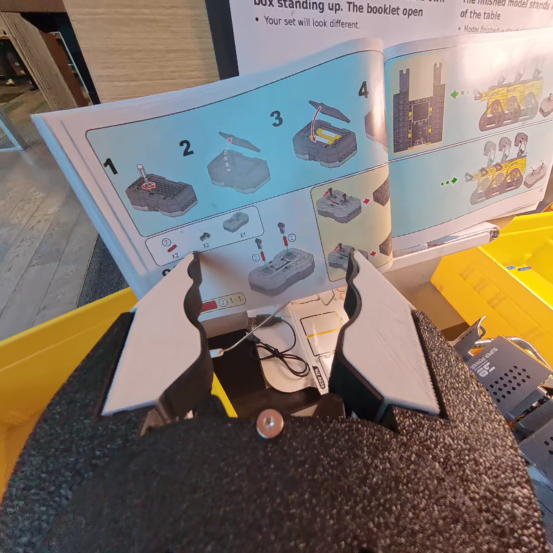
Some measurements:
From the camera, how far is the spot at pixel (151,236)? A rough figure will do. ~5 in
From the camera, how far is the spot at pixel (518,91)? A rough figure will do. ~7 in
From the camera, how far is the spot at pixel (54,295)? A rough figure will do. ~48 in
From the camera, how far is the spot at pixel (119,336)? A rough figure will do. ~3 in
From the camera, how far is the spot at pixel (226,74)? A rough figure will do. ~5 in
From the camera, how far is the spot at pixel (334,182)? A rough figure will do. ~5 in
